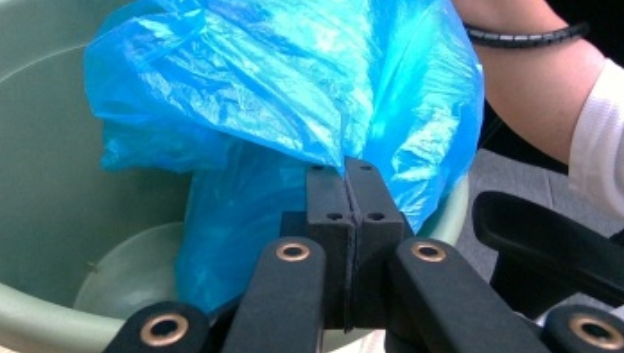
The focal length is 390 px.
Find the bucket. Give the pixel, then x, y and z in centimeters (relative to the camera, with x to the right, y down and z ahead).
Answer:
(2, 142), at (-14.6, -1.6, 17.7)

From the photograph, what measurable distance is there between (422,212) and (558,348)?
0.07 m

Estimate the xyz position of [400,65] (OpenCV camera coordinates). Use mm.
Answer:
(34, -43, 151)

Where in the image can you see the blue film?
(280,70)

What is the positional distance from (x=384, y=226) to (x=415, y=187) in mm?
51

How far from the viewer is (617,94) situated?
0.30 m

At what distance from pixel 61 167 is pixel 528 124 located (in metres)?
0.35

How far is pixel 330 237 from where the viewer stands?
0.08 m

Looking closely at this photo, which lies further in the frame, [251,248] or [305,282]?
[251,248]

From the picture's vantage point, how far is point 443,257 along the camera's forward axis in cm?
7.2

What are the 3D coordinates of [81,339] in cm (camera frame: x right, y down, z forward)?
(-5.4, 3.8, 8.8)

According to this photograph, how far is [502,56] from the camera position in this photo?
309 millimetres

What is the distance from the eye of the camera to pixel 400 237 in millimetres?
80

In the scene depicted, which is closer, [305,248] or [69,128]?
[305,248]

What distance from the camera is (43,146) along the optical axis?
196mm

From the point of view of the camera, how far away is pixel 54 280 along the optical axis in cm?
20.9

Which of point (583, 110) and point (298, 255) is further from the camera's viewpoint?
point (583, 110)

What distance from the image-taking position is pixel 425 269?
0.07m

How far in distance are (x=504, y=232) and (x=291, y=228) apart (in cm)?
39.3
